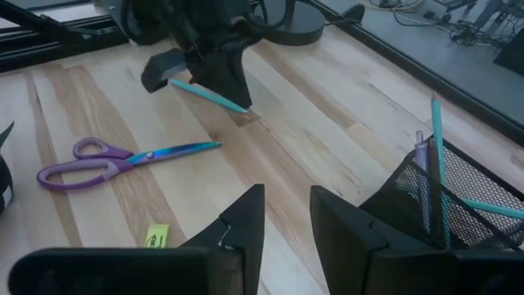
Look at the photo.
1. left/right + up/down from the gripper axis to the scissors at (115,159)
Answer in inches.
7.5 inches left / 2.7 inches down
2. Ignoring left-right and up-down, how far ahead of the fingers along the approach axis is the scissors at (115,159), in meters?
Around 0.201 meters
